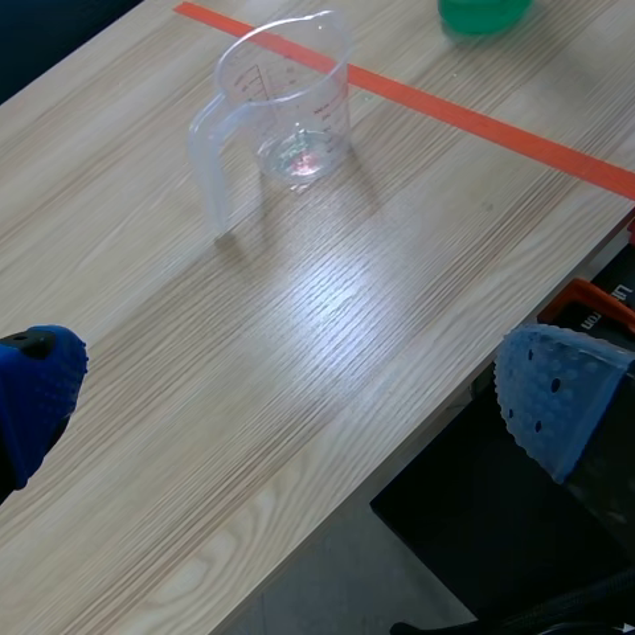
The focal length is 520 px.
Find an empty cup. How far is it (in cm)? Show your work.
Location: (287, 114)
Edges: (191, 158), (345, 70)
Size in pixels = sqrt((345 - 191)^2 + (158 - 70)^2) = 177 px
True size: about 11.4 cm
Depth = focal length * true size / size in pixels = 520 * 11.4 / 177 = 33.5 cm
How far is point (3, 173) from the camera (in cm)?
52.6
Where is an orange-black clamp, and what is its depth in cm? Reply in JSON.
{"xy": [603, 311], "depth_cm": 48.4}
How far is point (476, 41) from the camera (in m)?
0.43
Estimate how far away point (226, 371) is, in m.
0.33
